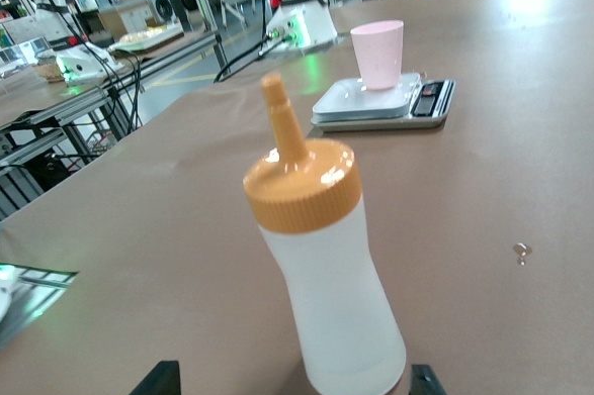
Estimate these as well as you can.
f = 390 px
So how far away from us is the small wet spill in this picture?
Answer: 327 millimetres
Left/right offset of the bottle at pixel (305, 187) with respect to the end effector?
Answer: right: 3 millimetres
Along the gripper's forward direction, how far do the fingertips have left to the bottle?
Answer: 6 millimetres
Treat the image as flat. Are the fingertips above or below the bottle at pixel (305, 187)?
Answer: below
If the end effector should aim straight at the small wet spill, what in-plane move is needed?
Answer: right: 179 millimetres, up: 23 millimetres
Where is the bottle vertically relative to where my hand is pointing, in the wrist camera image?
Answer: up: 77 millimetres
